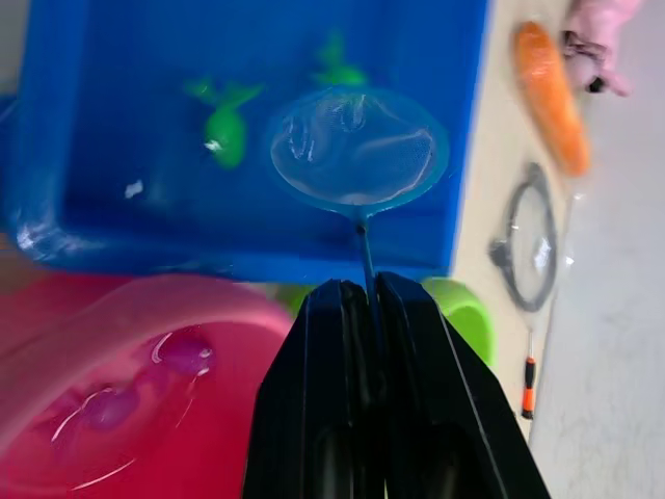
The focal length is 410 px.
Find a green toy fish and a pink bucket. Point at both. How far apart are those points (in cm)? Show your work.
Green toy fish: at (224, 130), depth ~ 18.1 cm
Pink bucket: at (179, 423), depth ~ 17.8 cm
Offset in the image plane ~ 13.2 cm
Depth offset = 18.1 - 17.8 = 0.3 cm
Straight-line distance = sqrt(offset in the image plane**2 + depth offset**2) = sqrt(13.2**2 + 0.3**2) = 13.2 cm
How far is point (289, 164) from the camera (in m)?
0.17
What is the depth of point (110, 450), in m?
0.16
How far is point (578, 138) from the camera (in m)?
0.51
